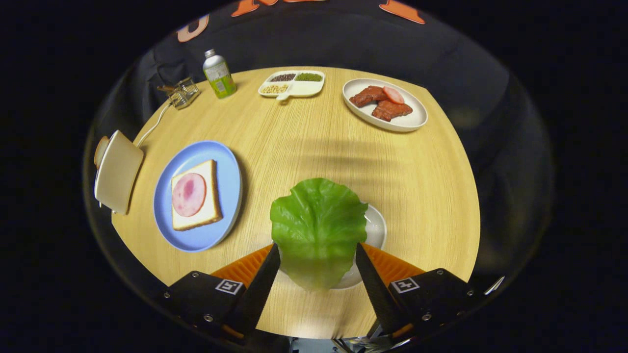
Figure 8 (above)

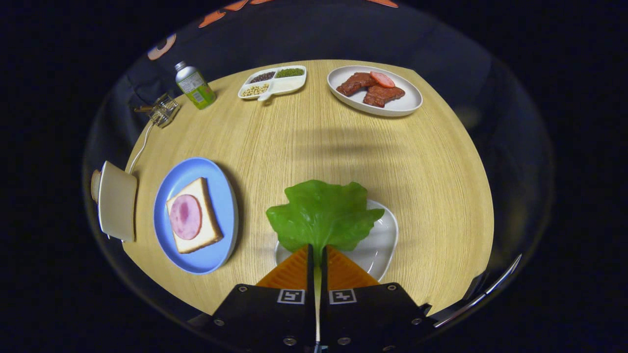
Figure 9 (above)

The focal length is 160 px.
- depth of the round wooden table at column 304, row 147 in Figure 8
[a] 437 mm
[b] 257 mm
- b
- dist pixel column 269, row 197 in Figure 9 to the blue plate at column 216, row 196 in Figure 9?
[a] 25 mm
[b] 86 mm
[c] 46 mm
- b
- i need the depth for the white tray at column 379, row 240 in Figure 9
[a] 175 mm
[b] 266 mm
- a
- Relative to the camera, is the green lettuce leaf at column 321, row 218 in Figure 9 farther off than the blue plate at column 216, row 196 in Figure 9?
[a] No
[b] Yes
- a
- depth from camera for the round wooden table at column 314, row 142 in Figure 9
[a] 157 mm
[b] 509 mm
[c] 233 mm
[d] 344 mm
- c
